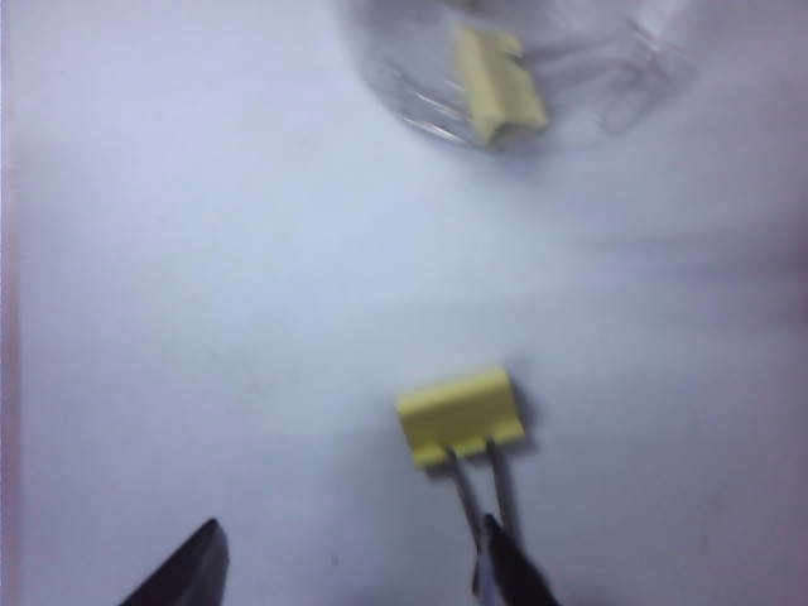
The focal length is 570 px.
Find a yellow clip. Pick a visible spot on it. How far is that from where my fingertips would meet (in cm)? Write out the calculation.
Where the fingertips would meet: pixel (357, 524), depth ≈ 9.6 cm
Yellow clip: pixel (503, 97), depth ≈ 14.1 cm
Ahead = object depth - fingertip depth = 14.1 - 9.6 = 4.5 cm
Right of the fingertips ≈ 3.1 cm
Down from the fingertips ≈ -8.7 cm
Distance = √(ahead² + right² + down²) = √(4.5² + 3.1² + (-8.7)²) = 10.3 cm
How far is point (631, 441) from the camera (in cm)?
13.0
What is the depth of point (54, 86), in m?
0.16
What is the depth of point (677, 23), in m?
0.15
